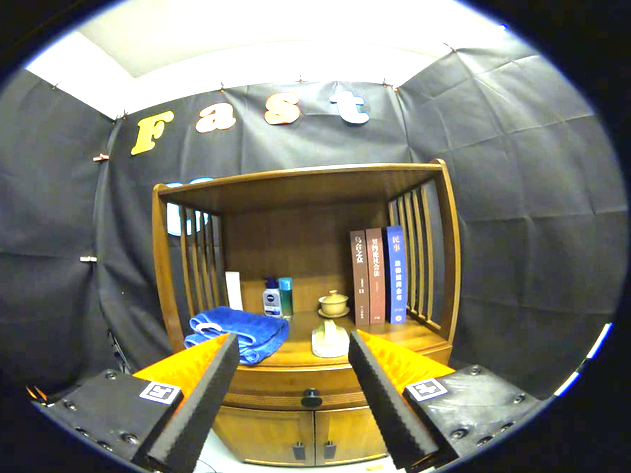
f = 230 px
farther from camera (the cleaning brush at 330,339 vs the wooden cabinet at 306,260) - the wooden cabinet
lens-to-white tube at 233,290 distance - 63.0 cm
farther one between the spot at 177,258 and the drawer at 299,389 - the spot at 177,258
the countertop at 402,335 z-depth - 43.9 cm
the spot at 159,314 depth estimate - 98.7 cm
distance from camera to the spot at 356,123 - 118.9 cm
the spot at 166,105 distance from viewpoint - 112.4 cm
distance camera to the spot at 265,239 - 71.4 cm
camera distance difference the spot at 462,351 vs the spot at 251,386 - 47.0 cm
